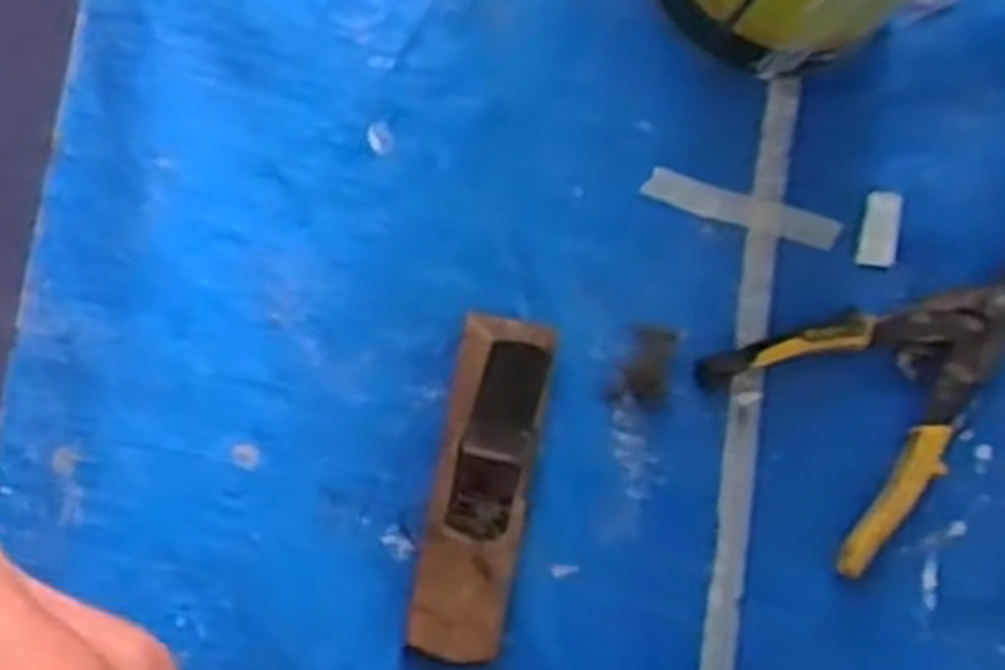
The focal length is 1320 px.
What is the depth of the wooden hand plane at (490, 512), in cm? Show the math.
Edges: (513, 319), (447, 664)
Physical size ~ 19.0 cm
Size in the image = sqrt((513 - 447)**2 + (664 - 319)**2) = 351 px
Depth = focal length * physical size / size in the image = 1320 * 19.0 / 351 = 71.5 cm
